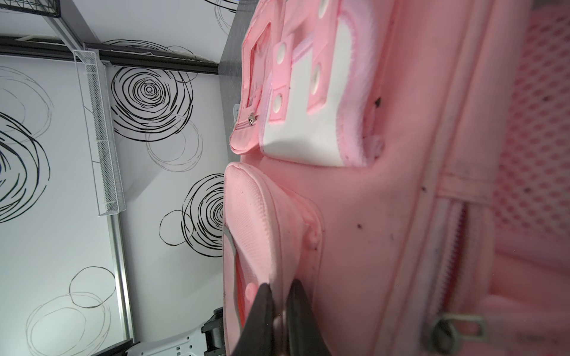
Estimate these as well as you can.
Depth estimate for the surface at (414, 116), please. Use cm.
=> 6.2
How far away does the surface at (311, 127) sit from the point where this was shot (cm)?
=> 9.7
Give the 3D distance separating the surface at (365, 43) and the surface at (65, 165). Use cm.
=> 89.3
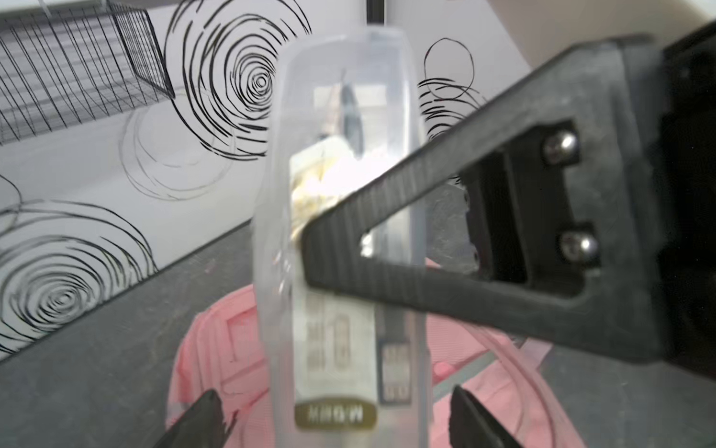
Depth estimate for the surface at (30, 30), please. Use cm.
=> 36.6
How far away does the surface at (259, 22) sit from the point where this was shot (cm)?
=> 58.3
Give the 3D distance separating the surface at (30, 30) and the surface at (76, 215). Use cm.
=> 25.4
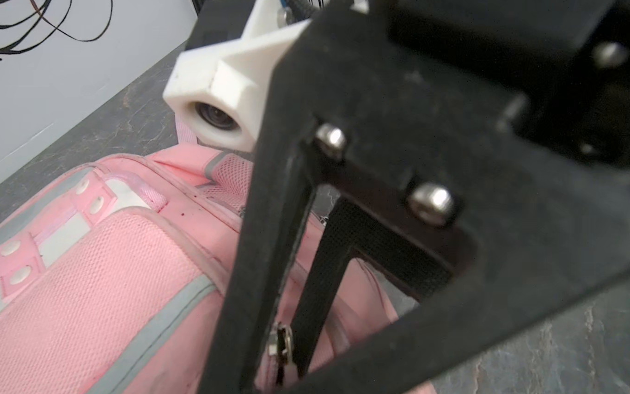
Depth estimate for the surface at (21, 155), please. Use cm.
=> 46.2
How far away does the surface at (93, 167) sit from the point where this was shot (cm)?
=> 24.7
Give the 3D distance separating the surface at (21, 155) and the surface at (0, 66). Use cm.
=> 11.5
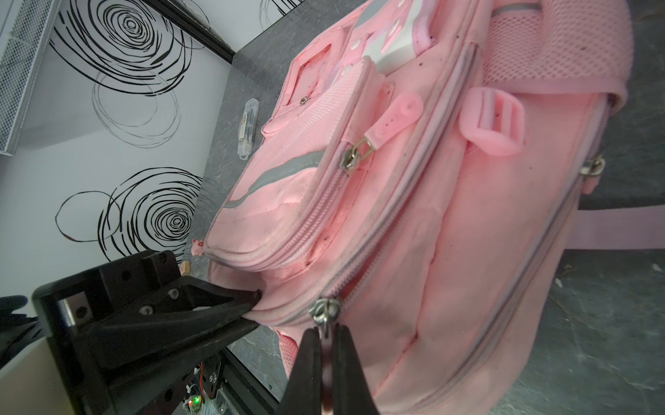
Depth estimate for the surface at (300, 138), please. Use cm.
=> 14.5
How far away does the surface at (478, 210) sit from the point where this was shot (cm)?
=> 11.5
Give the 3D distance separating the surface at (175, 192) and the surface at (59, 320). Use cm.
=> 67.9
